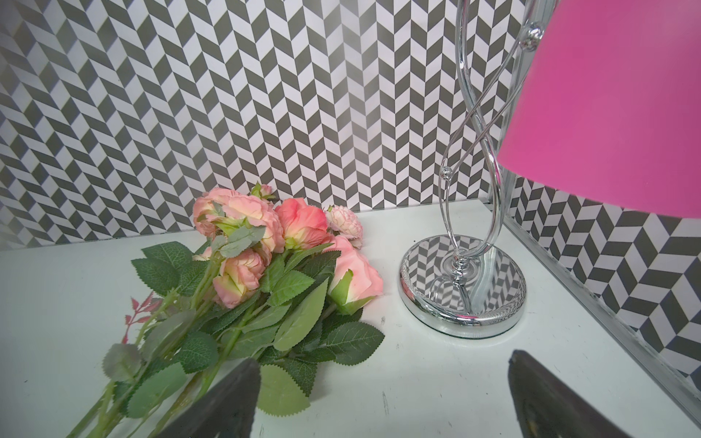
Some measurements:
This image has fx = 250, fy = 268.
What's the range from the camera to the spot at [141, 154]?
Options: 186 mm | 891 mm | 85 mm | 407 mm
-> 407 mm
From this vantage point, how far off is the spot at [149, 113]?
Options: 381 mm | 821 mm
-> 381 mm
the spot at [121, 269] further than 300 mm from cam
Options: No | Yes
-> Yes
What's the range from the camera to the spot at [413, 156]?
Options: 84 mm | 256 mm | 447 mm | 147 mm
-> 447 mm
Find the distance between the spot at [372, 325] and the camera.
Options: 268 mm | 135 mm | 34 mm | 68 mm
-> 268 mm
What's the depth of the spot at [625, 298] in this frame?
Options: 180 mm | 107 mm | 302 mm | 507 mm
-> 302 mm
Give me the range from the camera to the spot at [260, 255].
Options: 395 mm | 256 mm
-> 256 mm
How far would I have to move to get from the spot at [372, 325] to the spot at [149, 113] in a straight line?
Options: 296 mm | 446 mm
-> 446 mm
